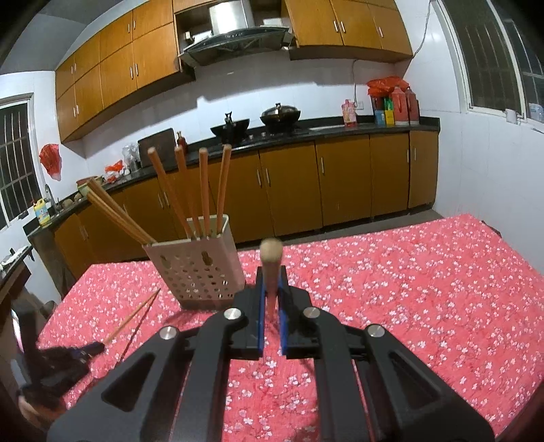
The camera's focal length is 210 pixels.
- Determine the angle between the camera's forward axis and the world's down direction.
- 64°
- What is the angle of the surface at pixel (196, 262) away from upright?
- 6°
